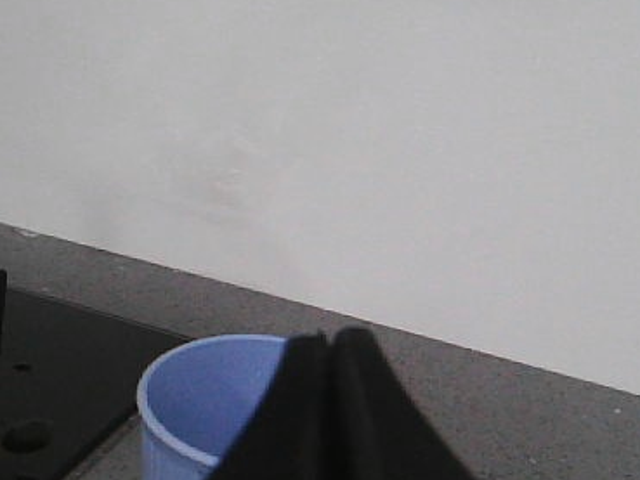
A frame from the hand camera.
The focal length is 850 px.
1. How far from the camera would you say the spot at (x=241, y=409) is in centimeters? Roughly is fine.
about 32 cm
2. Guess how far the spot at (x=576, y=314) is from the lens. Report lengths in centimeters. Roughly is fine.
about 55 cm
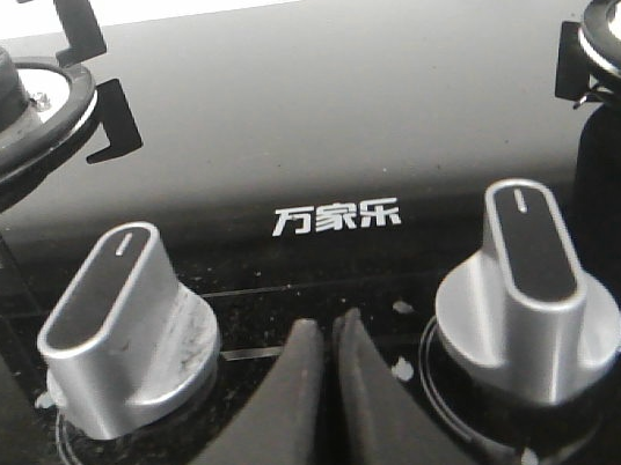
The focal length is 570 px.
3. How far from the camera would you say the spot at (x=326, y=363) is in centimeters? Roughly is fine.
about 10 cm
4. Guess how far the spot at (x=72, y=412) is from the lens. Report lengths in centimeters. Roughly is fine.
about 13 cm
